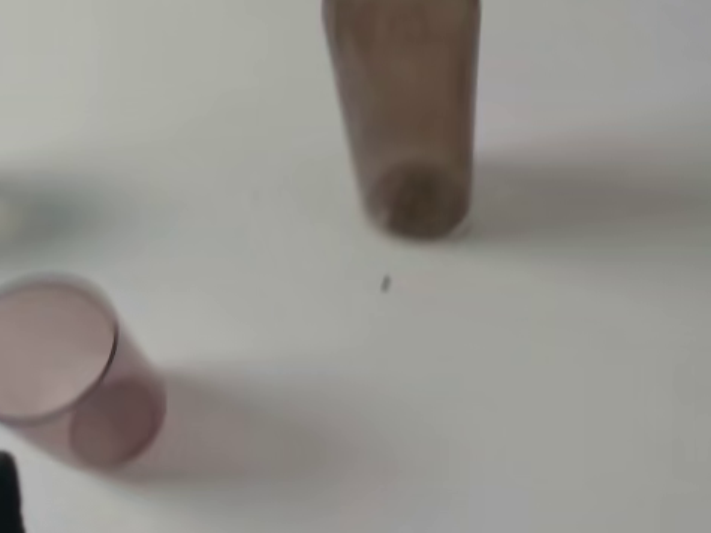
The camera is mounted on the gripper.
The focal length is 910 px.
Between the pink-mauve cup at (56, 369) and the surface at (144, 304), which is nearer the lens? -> pink-mauve cup at (56, 369)
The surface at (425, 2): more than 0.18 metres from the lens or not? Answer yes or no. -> yes
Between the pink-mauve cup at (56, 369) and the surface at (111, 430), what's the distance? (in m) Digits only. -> 0.043
